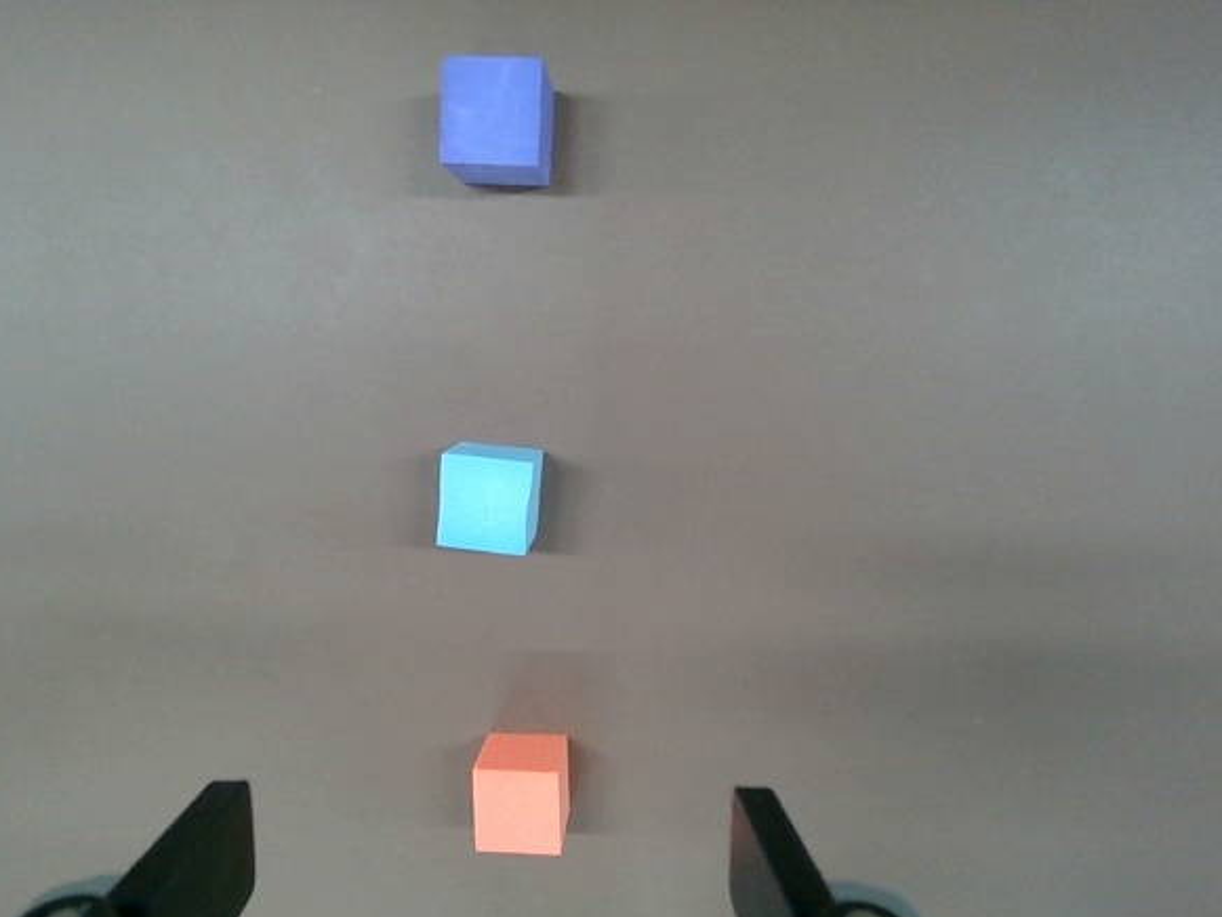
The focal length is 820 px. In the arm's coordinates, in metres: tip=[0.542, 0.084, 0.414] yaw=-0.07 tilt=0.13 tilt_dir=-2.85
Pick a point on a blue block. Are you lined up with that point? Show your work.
Blue block: pixel (495, 95)
Where the gripper would land: (603, 498)
Offset right in the picture ≈ -0.060 m
Offset up in the picture ≈ 0.248 m
Picture right, in the arm's axes = (cos(yaw), sin(yaw)) = (cos(-0.07), sin(-0.07)) = (0.998, -0.070)
Picture up, in the arm's axes = (-sin(yaw), cos(yaw)) = (0.070, 0.998)
Move = offset right × picture right + offset up × picture up = -0.060 × (0.998, -0.070) + 0.248 × (0.070, 0.998) = (-0.043, 0.252) m
Goal = tip + move = (0.542, 0.084) + (-0.043, 0.252) = (0.499, 0.336) m
Length of the move = √((-0.043)² + 0.252²) = 0.256 m
Lined up (within 0.02 m)? 0.256 ≥ 0.02, so no
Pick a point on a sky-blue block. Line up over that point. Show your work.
Sky-blue block: pixel (491, 482)
Where the gripper would land: (603, 498)
Offset right in the picture ≈ -0.068 m
Offset up in the picture ≈ 0.019 m
Picture right, in the arm's axes = (cos(yaw), sin(yaw)) = (cos(-0.07), sin(-0.07)) = (0.998, -0.070)
Picture up, in the arm's axes = (-sin(yaw), cos(yaw)) = (0.070, 0.998)
Move = offset right × picture right + offset up × picture up = -0.068 × (0.998, -0.070) + 0.019 × (0.070, 0.998) = (-0.067, 0.024) m
Goal = tip + move = (0.542, 0.084) + (-0.067, 0.024) = (0.475, 0.108) m
Length of the move = √((-0.067)² + 0.024²) = 0.071 m
Already lined up (within 0.02 m)? 0.071 ≥ 0.02, so no
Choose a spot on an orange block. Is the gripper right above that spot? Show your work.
Orange block: pixel (522, 766)
Where the gripper would land: (603, 498)
Offset right in the picture ≈ -0.055 m
Offset up in the picture ≈ -0.184 m
Picture right, in the arm's axes = (cos(yaw), sin(yaw)) = (cos(-0.07), sin(-0.07)) = (0.998, -0.070)
Picture up, in the arm's axes = (-sin(yaw), cos(yaw)) = (0.070, 0.998)
Move = offset right × picture right + offset up × picture up = -0.055 × (0.998, -0.070) + (-0.184) × (0.070, 0.998) = (-0.068, -0.180) m
Goal = tip + move = (0.542, 0.084) + (-0.068, -0.180) = (0.474, -0.096) m
Length of the move = √((-0.068)² + (-0.180)²) = 0.192 m
Lined up (within 0.02 m)? 0.192 ≥ 0.02, so no
